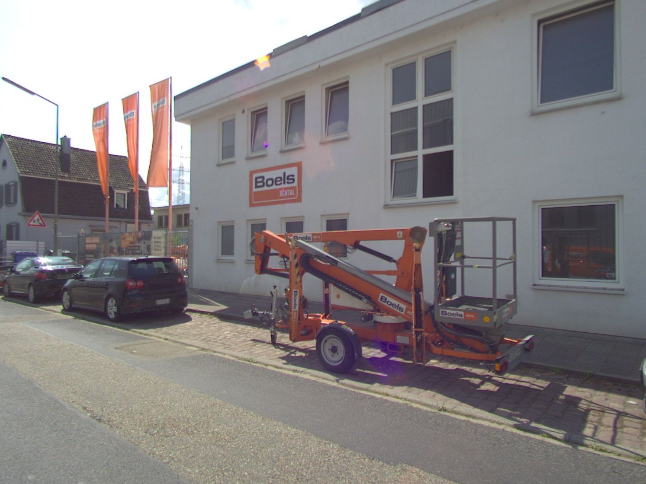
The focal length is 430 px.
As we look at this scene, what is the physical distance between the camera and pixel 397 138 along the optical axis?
29.9 ft

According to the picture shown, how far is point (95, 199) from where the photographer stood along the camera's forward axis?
3474 cm

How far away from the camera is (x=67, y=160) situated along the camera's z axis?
1374 inches

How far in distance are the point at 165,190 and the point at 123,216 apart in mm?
23145

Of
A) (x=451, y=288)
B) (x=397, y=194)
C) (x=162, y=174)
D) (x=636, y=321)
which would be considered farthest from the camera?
(x=162, y=174)

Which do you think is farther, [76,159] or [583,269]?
[76,159]

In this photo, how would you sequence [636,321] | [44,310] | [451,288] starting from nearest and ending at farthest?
[451,288], [636,321], [44,310]

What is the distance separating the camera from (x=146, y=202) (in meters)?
38.7

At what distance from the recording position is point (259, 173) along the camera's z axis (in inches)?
457

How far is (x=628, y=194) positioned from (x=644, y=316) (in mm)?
1726

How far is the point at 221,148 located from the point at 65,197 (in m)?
26.3

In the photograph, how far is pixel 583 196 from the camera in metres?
6.99

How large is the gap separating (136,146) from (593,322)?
55.2 feet

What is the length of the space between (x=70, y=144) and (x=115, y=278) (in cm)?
3457

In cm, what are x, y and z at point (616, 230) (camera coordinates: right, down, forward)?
(439, -16, 675)

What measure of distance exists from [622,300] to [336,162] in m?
5.91

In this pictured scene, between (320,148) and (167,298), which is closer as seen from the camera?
(167,298)

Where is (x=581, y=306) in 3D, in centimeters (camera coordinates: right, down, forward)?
(399, 97, 693)

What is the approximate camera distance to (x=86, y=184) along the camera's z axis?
113 feet

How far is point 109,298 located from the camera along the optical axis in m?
9.20

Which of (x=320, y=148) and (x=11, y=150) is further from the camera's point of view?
(x=11, y=150)

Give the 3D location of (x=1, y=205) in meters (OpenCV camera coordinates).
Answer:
(-25.83, -2.83, 33.16)

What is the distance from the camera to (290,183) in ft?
35.7
